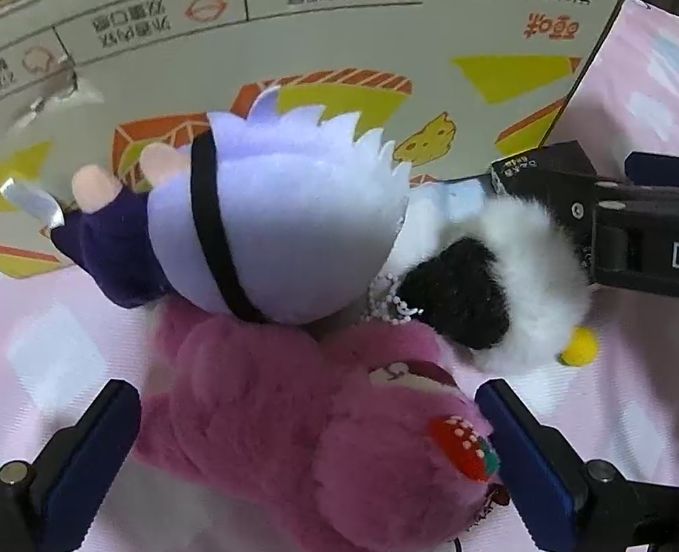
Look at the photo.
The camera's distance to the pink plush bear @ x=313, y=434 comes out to 9.4 centimetres.
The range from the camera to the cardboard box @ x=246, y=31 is 7.9 centimetres.
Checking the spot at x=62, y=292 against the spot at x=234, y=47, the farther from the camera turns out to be the spot at x=62, y=292.
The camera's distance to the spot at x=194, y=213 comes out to 8.5 centimetres.
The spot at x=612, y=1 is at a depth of 8.9 centimetres.
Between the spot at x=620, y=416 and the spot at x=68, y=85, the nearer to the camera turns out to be the spot at x=68, y=85.
